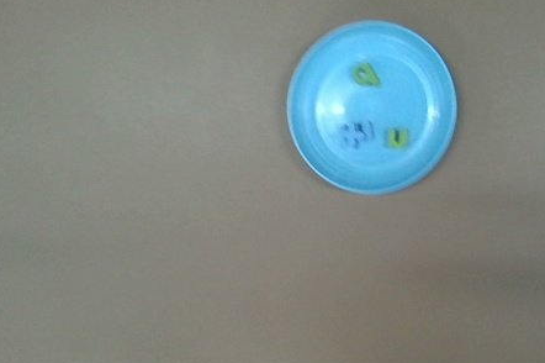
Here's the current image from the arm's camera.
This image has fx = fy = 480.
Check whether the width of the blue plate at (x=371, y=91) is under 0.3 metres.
Yes.
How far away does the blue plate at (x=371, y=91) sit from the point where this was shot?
0.585 metres.
